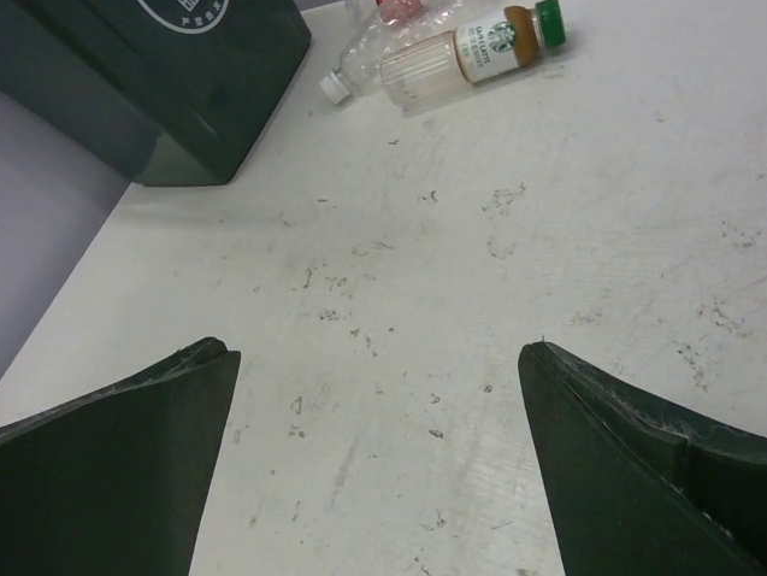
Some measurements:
How far is the bottle at pixel (494, 45) beyond where the jaws currently end, along the gripper axis in m? Number only. 0.374
The round green cap at pixel (554, 36), left of the hand or right of it? right
Side of the bottle at pixel (494, 45) with respect to the end effector: left or right? right
how far forward along the gripper's axis is the round green cap at pixel (554, 36) relative to the finger tips
Measure in m. Number only. 0.374
